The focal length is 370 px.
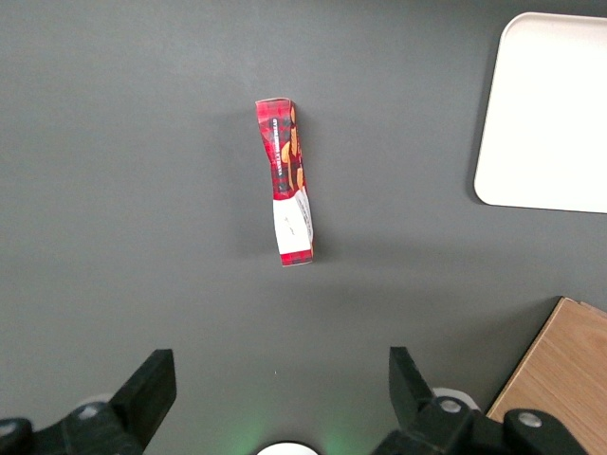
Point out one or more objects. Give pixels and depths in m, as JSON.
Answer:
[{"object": "tray", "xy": [542, 114], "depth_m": 0.536}]

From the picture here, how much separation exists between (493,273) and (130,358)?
63.6 centimetres

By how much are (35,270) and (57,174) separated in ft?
0.548

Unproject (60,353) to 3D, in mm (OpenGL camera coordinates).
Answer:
(-427, -210, -635)

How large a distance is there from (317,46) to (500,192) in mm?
352

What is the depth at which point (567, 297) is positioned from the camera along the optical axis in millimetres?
615

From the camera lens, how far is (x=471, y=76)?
52.7 centimetres

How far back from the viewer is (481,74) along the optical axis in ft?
1.726

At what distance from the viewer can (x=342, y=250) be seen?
59.3cm

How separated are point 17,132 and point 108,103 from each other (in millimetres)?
145

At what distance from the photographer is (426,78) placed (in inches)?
20.79

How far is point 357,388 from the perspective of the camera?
0.656 metres

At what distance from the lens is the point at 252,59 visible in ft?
1.711

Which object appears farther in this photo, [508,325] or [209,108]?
[508,325]

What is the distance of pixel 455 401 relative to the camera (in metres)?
0.103

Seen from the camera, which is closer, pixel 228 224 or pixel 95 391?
pixel 228 224

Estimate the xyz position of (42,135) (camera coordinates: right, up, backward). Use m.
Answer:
(-0.393, 0.145, -0.544)

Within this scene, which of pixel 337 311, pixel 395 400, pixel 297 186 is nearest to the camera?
pixel 395 400
